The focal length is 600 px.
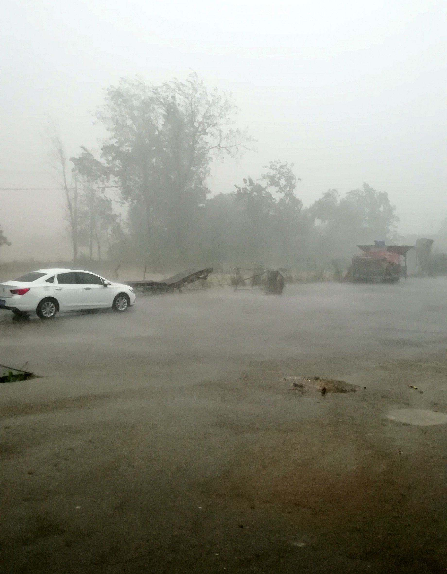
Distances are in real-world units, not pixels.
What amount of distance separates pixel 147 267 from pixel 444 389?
144ft

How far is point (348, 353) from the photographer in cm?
1216

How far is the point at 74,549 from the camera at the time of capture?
393 cm

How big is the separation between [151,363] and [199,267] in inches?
915

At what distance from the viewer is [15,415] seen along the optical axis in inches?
283

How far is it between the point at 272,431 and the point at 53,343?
775 cm

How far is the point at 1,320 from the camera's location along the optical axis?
57.3 feet

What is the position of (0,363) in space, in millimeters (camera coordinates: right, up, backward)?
(-3974, -1354, -10648)

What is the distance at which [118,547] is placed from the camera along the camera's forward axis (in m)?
3.95

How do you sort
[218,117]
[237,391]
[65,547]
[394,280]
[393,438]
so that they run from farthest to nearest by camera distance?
1. [218,117]
2. [394,280]
3. [237,391]
4. [393,438]
5. [65,547]

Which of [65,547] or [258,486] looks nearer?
[65,547]

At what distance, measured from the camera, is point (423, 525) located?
437 cm

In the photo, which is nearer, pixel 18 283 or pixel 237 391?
pixel 237 391

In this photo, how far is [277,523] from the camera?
4.37m

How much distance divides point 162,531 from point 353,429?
3.25 m

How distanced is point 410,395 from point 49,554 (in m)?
6.10

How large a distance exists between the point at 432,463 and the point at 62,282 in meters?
14.6

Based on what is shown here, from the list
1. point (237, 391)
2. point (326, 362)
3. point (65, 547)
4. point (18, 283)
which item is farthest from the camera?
point (18, 283)

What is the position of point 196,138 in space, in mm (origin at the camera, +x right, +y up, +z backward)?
(-2669, 14731, -59438)

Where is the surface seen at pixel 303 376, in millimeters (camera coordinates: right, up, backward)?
(1316, -1469, -9797)

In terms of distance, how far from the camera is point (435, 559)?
3887 mm

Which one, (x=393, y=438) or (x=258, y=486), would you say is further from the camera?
(x=393, y=438)

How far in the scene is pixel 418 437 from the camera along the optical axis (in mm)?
6555
